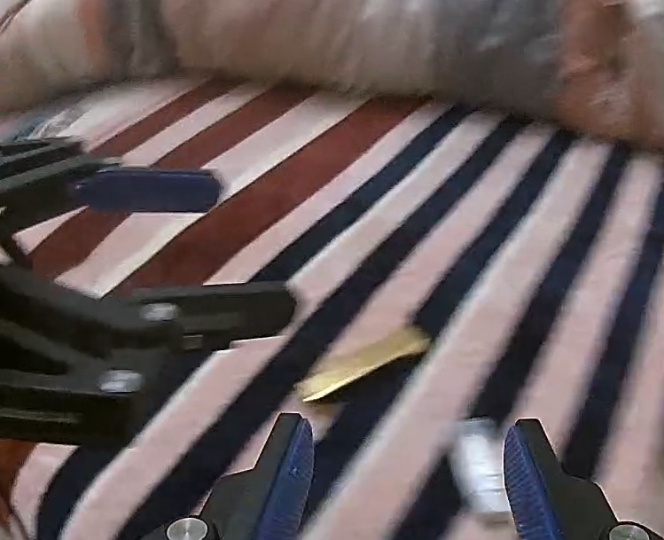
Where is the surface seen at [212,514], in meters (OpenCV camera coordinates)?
(-0.022, 0.042, 0.087)

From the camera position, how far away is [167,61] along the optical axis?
0.82 m

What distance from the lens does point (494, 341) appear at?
0.38 m

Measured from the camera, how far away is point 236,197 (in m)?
0.57

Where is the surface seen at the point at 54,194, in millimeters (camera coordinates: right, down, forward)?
(-102, -28, 181)

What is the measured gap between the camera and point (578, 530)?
0.08 metres

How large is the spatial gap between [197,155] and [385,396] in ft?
1.36

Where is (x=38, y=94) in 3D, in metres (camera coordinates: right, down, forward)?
(-0.538, -0.316, 0.850)

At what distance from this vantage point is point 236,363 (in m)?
0.39

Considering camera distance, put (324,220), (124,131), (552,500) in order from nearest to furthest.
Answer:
(552,500), (324,220), (124,131)

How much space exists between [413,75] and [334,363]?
0.41m

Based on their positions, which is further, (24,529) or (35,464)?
(35,464)

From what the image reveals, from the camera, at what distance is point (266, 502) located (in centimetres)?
8.9

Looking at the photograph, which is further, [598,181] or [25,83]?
[25,83]

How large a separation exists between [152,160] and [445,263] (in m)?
0.40

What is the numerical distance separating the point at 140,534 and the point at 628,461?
0.31 m

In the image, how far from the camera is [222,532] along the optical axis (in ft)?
0.27

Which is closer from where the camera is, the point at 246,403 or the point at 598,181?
the point at 246,403

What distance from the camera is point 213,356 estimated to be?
1.316ft

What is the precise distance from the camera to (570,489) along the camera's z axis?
86 mm

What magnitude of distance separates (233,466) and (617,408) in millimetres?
256

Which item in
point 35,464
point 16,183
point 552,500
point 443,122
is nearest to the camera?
point 552,500

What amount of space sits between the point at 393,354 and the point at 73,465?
243 mm
